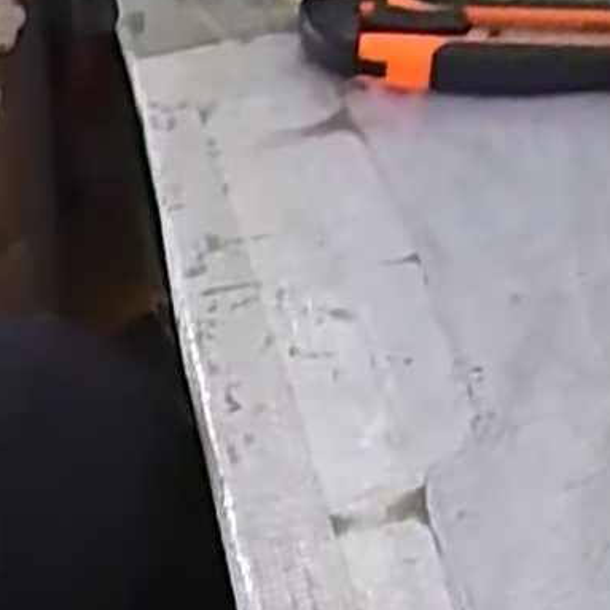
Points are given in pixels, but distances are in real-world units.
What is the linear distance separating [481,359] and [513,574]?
0.066 m

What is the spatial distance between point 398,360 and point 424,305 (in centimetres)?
2.3

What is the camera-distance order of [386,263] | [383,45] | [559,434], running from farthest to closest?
[383,45], [386,263], [559,434]

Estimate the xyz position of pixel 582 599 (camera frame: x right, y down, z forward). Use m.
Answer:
(0.067, 0.071, 0.291)

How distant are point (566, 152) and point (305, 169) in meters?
0.082

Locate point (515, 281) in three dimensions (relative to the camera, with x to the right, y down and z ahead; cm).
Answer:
(6.0, -0.7, 35.3)

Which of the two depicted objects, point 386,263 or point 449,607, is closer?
point 449,607

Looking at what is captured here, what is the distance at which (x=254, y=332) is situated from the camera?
0.339 meters

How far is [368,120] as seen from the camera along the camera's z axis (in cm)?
40.0

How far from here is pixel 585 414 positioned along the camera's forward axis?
1.069ft

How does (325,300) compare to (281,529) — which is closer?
(281,529)

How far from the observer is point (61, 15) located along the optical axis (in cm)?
72.9

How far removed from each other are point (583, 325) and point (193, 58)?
0.165 m

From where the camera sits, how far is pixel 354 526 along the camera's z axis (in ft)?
0.983

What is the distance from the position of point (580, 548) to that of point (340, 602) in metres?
0.062

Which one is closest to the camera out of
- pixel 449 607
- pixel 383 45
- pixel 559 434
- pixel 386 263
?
pixel 449 607

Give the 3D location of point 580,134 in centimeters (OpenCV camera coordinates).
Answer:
(8.7, -5.4, 39.4)

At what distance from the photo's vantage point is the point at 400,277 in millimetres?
354

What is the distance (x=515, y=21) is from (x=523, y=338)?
121 millimetres

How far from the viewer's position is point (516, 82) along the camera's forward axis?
40.3 centimetres

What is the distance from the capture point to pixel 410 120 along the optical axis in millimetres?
397

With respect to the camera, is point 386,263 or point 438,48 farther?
point 438,48

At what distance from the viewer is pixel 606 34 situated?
1.328ft
